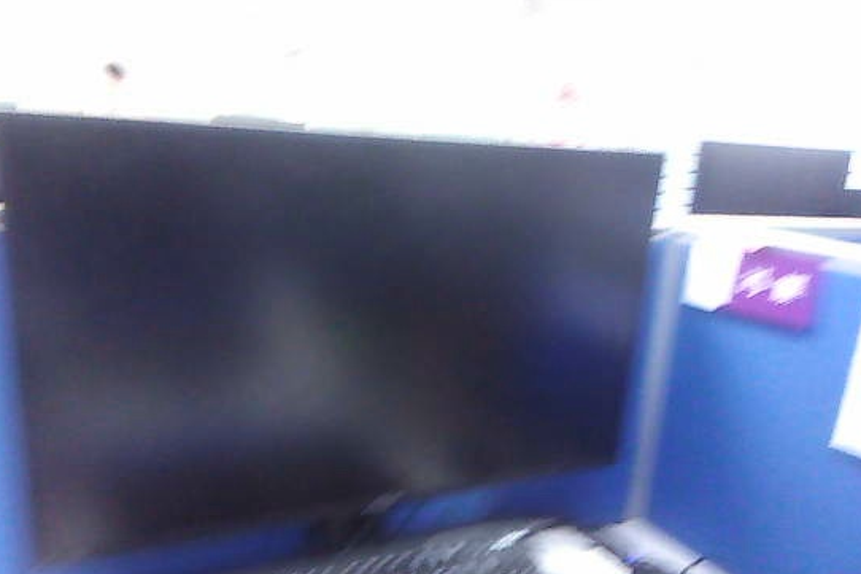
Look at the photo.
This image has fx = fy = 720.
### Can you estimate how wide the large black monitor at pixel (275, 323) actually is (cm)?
About 34.3 cm

